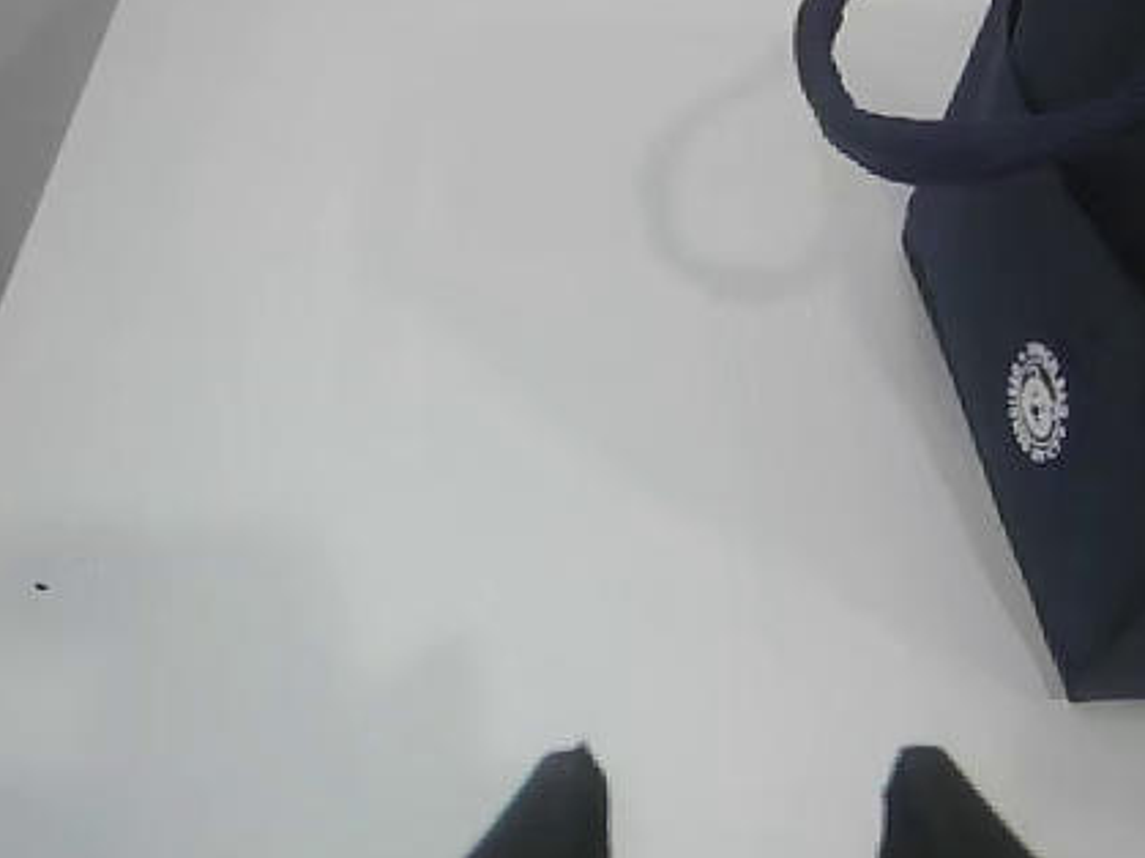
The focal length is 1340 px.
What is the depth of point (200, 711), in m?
0.385
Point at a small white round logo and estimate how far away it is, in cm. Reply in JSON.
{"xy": [1037, 378], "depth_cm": 36.9}
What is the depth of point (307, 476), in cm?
43.7
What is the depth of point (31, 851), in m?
0.360
